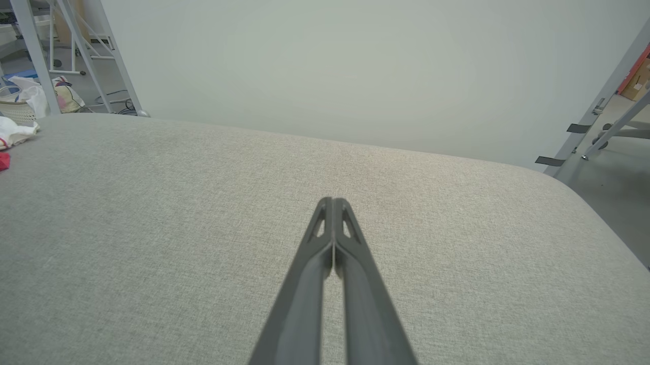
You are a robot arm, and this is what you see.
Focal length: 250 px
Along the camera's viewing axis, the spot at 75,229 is 26 cm out.
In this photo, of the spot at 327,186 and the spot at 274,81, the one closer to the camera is the spot at 327,186.
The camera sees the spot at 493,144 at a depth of 62 cm.
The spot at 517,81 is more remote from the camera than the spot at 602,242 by 22 cm.
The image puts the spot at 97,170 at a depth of 33 cm.
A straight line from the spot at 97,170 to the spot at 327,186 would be 32 cm long.
